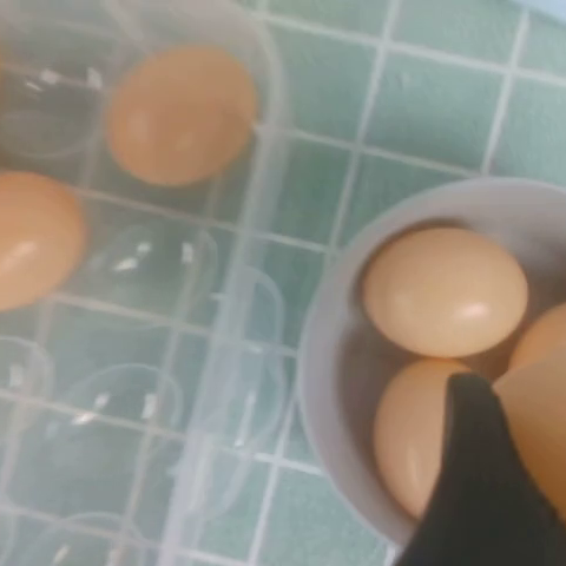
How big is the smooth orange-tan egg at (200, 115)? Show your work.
Real span ~ 5.0 cm
Edges: (107, 115), (255, 115)
Span in the image = 255 - 107 = 148 px
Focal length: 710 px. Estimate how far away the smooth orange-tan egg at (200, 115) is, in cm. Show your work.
Distance = focal length * real span / span in the image = 710 * 5.0 / 148 = 24.0 cm
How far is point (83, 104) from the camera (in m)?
0.27
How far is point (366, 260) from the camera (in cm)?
23.4
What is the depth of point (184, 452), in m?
0.27
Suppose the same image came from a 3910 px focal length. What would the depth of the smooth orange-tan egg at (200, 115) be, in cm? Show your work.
Distance = focal length * real span / span in the image = 3910 * 5.0 / 148 = 132.1 cm
